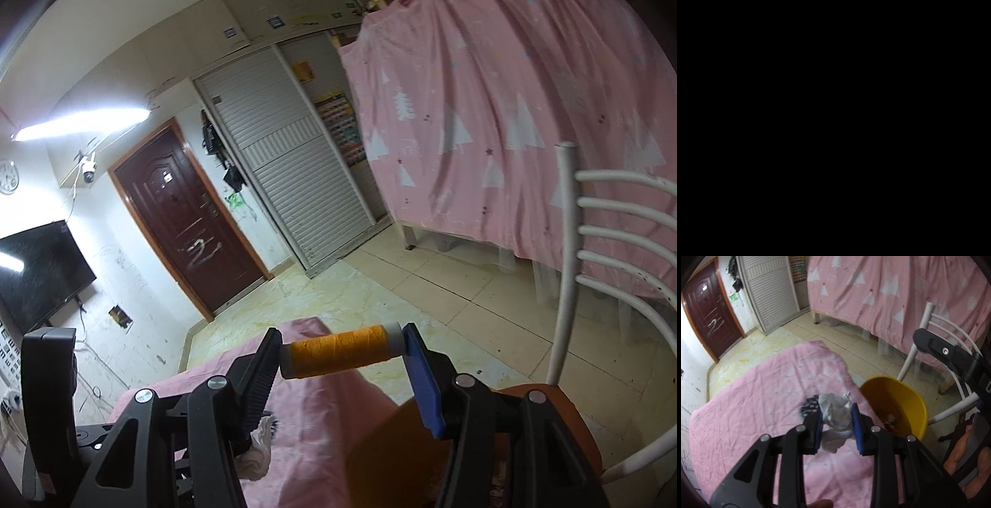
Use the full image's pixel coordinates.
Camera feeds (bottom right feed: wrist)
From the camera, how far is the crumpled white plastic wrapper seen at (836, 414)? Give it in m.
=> I'd estimate 0.100 m.
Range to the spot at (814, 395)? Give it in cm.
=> Maybe 19.2 cm.
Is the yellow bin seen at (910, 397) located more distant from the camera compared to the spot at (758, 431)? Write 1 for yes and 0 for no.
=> 1
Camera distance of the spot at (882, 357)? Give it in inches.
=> Around 48.9 in.
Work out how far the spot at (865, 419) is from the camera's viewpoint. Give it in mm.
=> The camera is 92 mm from the spot at (865, 419).
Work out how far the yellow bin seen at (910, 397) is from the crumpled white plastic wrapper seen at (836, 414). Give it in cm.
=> I get 32.0 cm.
